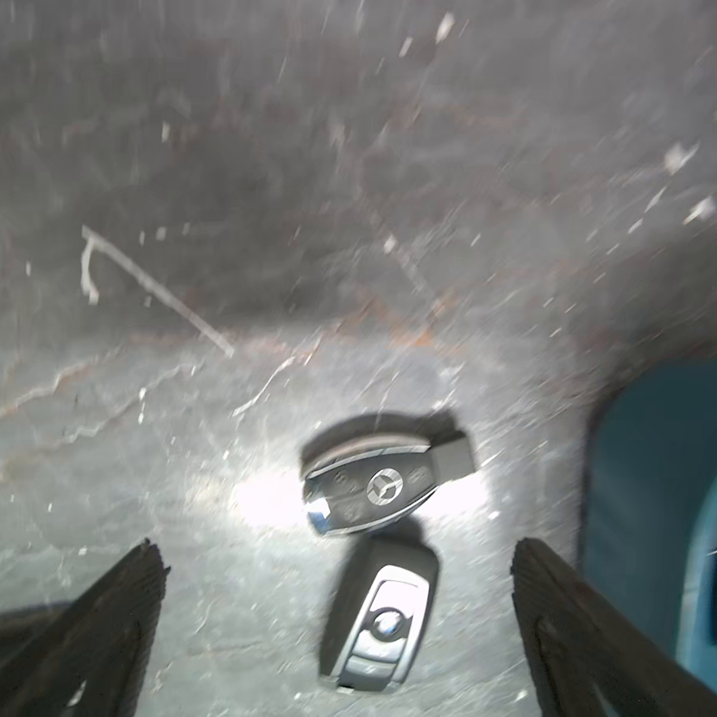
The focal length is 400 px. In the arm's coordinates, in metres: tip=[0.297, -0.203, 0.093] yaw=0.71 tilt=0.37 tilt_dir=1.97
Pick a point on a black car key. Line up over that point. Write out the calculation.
Black car key: pixel (368, 481)
Where the gripper would land: (317, 453)
Offset right in the picture ≈ 0.020 m
Offset up in the picture ≈ -0.009 m
Picture right, in the arm's axes = (cos(yaw), sin(yaw)) = (cos(0.71), sin(0.71)) = (0.758, 0.652)
Picture up, in the arm's axes = (-sin(yaw), cos(yaw)) = (-0.652, 0.758)
Move = offset right × picture right + offset up × picture up = 0.020 × (0.758, 0.652) + (-0.009) × (-0.652, 0.758) = (0.021, 0.006) m
New position = tip + move = (0.297, -0.203) + (0.021, 0.006) = (0.318, -0.197) m
Distance to move = √(0.021² + 0.006²) = 0.022 m
Lined up already (within 0.02 m)? 0.022 ≥ 0.02, so no
